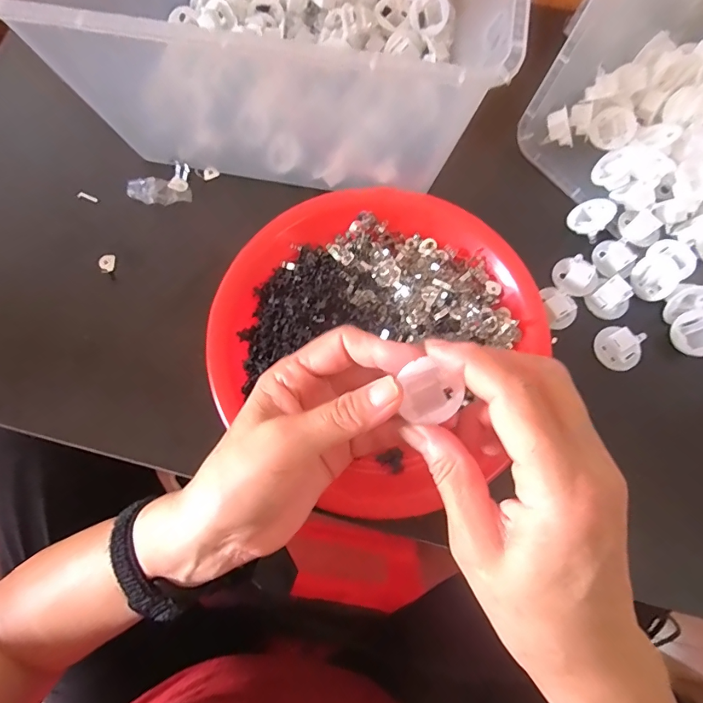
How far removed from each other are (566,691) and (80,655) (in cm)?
30.5

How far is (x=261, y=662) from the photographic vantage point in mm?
365

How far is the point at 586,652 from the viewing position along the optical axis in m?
0.159

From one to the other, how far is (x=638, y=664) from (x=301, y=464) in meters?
0.150

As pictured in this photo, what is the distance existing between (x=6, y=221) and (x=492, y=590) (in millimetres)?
421

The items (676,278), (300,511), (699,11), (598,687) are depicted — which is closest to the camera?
(598,687)

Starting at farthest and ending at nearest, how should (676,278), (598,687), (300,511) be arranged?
1. (676,278)
2. (300,511)
3. (598,687)

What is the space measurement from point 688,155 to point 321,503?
1.227 feet

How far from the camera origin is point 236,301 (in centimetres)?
31.4

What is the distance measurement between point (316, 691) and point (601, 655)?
26.9cm

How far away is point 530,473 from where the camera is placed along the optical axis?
16.0 cm

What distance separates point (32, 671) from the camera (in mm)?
281

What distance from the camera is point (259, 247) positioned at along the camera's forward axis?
325 millimetres

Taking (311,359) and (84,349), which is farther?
(84,349)

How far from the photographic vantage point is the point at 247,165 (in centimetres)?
36.4

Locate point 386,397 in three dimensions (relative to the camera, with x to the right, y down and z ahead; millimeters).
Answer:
(16, 20, 192)

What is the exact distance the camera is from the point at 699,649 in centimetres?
101.4

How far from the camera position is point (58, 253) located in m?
0.346

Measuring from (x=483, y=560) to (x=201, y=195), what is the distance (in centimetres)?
34.0

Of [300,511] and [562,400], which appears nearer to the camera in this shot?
[562,400]

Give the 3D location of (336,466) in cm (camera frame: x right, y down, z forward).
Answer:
(-0.8, 6.3, 23.8)

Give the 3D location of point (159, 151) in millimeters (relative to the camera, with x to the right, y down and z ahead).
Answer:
(-157, -163, 355)

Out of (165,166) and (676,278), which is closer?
(676,278)
